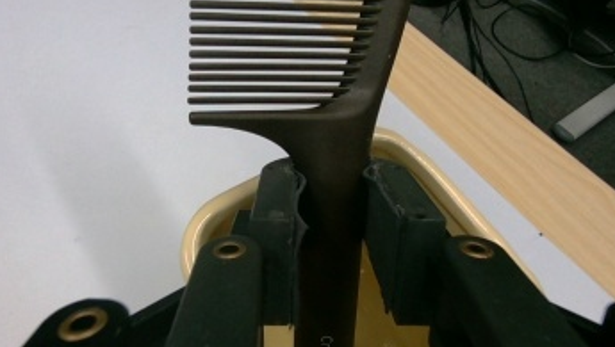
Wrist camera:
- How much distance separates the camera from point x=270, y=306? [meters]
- 0.078 m
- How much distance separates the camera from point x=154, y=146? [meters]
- 0.244 m
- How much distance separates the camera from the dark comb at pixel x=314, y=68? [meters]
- 0.096 m
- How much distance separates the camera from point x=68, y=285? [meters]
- 0.195 m
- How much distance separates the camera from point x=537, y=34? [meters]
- 1.428 m
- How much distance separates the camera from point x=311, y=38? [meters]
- 0.095 m
